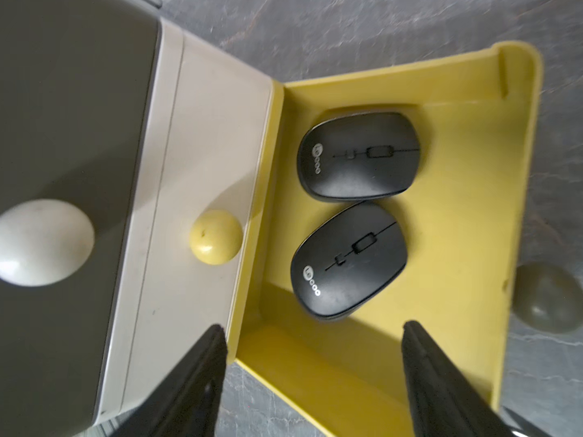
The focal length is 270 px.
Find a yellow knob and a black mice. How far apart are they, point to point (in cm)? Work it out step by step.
Yellow knob: pixel (217, 231), depth ≈ 14.8 cm
Black mice: pixel (349, 258), depth ≈ 18.3 cm
Offset across the image ≈ 8.0 cm
Depth offset = 18.3 − 14.8 = 3.5 cm
Total distance = √(offset across the image² + depth offset²) = √(8.0² + 3.5²) = 8.7 cm
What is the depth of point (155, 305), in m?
0.142
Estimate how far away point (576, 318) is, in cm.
13.2
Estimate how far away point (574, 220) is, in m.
0.140
